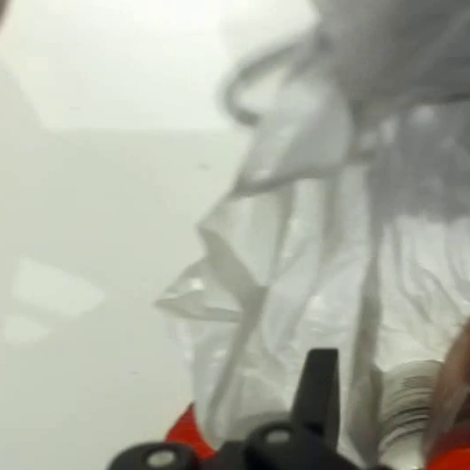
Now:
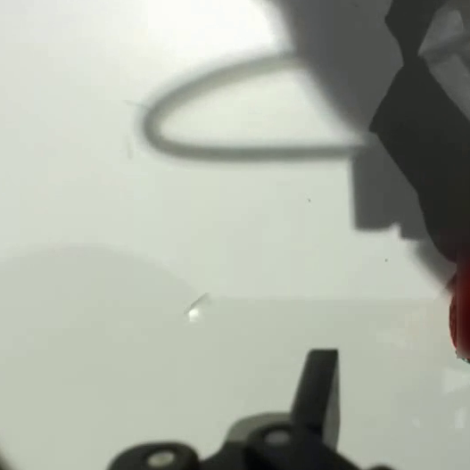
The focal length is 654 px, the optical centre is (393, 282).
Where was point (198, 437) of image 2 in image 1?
out of view
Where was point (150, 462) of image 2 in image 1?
on the gripper
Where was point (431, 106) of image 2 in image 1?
hidden
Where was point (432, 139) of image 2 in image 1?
hidden
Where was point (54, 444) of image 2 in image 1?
out of view
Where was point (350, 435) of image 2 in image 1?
out of view
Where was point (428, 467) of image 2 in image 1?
out of view
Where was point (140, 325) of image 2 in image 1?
out of view
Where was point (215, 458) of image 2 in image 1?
on the gripper
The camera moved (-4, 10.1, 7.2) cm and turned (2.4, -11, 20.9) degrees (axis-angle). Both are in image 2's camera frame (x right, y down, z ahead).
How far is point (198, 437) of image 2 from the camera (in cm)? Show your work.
Same point in image 1: out of view, so can't triangulate
Depth by eye ≈ 31.5 cm
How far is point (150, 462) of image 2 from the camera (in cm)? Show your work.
Same point in image 1: it moves with the camera, so can't triangulate
Depth by eye ≈ 10.5 cm
